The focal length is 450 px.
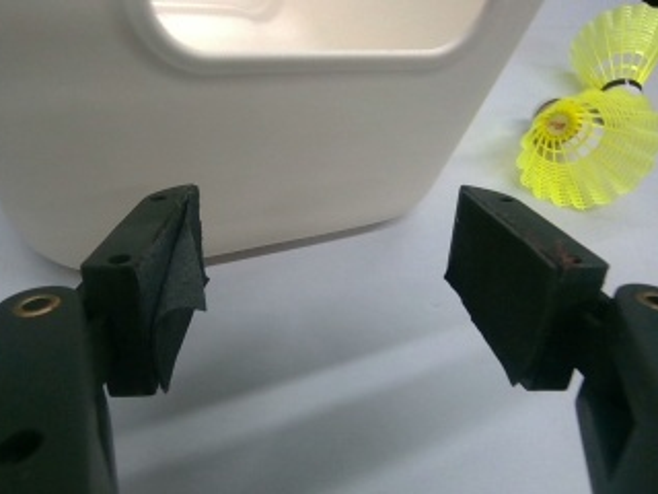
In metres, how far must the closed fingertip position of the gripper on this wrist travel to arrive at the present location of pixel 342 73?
0.040

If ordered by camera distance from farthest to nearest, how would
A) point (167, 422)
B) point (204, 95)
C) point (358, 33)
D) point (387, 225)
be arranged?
1. point (358, 33)
2. point (387, 225)
3. point (167, 422)
4. point (204, 95)

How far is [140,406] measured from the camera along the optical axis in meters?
0.128

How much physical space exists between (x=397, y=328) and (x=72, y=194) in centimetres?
11.7

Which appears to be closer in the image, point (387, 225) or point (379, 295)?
point (379, 295)

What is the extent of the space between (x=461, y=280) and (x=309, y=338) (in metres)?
0.067

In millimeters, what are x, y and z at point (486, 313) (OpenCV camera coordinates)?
(34, 15, 98)

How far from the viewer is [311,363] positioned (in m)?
0.151

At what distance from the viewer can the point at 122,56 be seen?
0.089 metres

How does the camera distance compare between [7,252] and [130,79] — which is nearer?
[130,79]

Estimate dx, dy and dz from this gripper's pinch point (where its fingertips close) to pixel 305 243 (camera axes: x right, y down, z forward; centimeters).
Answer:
(-0.9, 0.3, 7.6)

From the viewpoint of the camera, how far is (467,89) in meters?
0.146

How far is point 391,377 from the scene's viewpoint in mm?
155

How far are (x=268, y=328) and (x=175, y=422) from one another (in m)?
0.043

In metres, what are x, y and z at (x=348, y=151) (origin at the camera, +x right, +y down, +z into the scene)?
(0.006, -0.030, 0.142)

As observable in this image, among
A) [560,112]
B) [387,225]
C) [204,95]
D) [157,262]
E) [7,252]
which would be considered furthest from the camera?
[560,112]

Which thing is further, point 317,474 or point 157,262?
point 317,474

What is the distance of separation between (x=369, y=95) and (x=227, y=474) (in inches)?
4.43

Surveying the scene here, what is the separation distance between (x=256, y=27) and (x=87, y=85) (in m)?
0.230

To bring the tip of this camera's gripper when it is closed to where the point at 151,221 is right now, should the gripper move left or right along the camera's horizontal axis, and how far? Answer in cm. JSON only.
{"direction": "left", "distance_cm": 3.5}

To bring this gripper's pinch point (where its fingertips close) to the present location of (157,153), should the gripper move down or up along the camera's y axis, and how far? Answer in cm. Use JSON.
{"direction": "up", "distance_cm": 2.0}

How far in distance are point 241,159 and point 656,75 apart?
0.469 meters

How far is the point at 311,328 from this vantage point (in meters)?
0.160

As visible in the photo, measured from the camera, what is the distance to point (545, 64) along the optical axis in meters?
0.382

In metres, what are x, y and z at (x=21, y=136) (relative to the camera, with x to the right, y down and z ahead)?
(-0.071, -0.025, 0.099)

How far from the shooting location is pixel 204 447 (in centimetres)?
12.5

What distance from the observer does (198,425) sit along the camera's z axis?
0.129 meters
